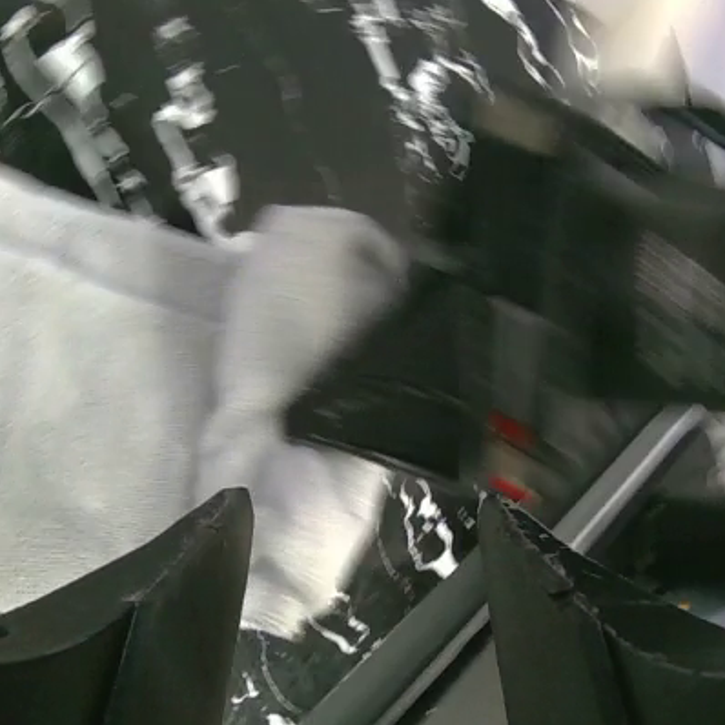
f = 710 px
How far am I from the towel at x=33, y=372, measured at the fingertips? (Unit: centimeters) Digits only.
15

